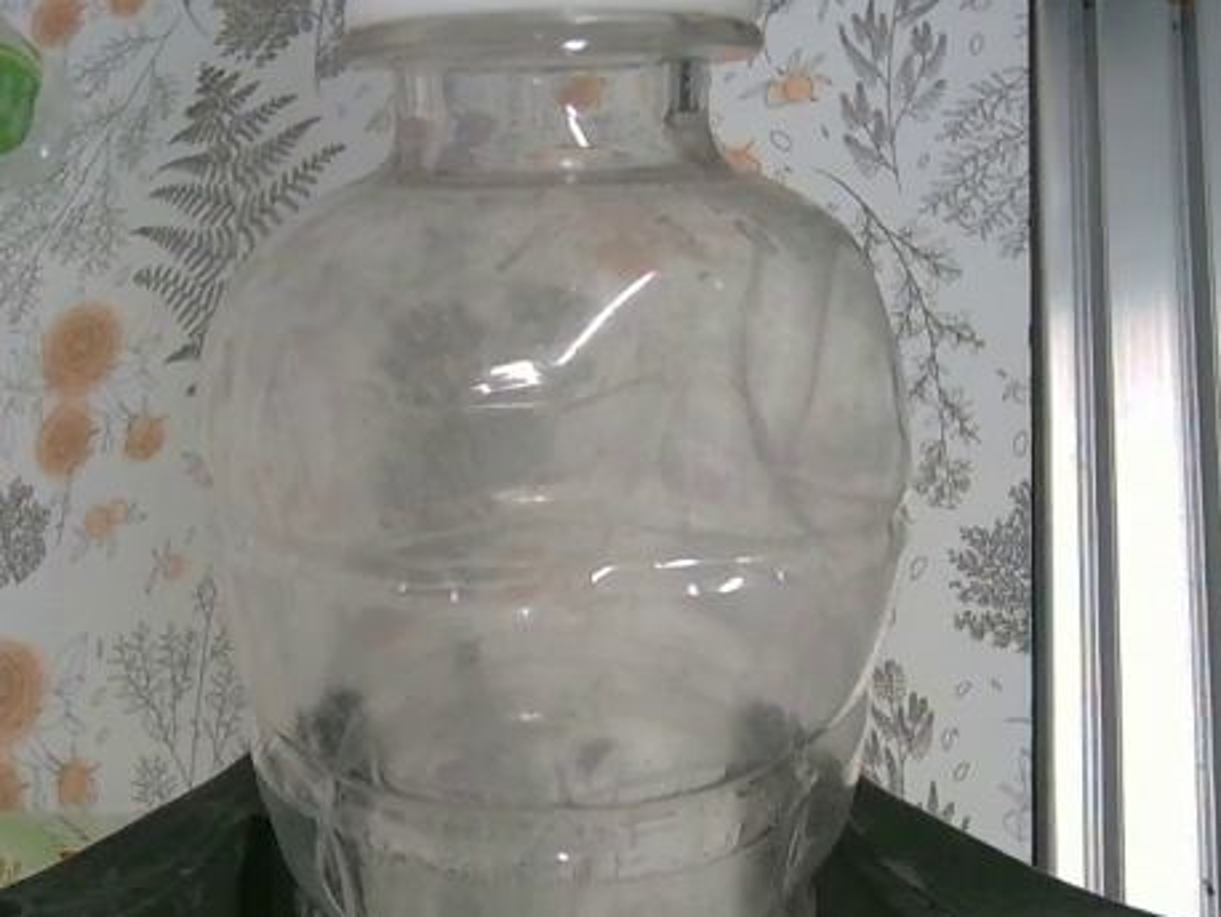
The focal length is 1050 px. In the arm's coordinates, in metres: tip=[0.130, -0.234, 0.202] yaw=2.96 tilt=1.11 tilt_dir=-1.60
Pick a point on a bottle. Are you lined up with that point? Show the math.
Bottle: at (558, 435)
Where the gripper would land if it went straight down: (553, 722)
Offset right in the image ≈ 0.023 m
Offset up in the image ≈ 0.013 m
Image right, in the arm's axes = (cos(yaw), sin(yaw)) = (cos(2.96), sin(2.96)) = (-0.984, 0.181)
Image up, in the arm's axes = (-sin(yaw), cos(yaw)) = (-0.181, -0.984)
Move = offset right × image right + offset up × image up = 0.023 × (-0.984, 0.181) + 0.013 × (-0.181, -0.984) = (-0.025, -0.009) m
Target = tip + move = (0.130, -0.234) + (-0.025, -0.009) = (0.105, -0.243) m
Distance to move = √((-0.025)² + (-0.009)²) = 0.027 m
Lined up (within 0.02 m)? 0.027 ≥ 0.02, so no
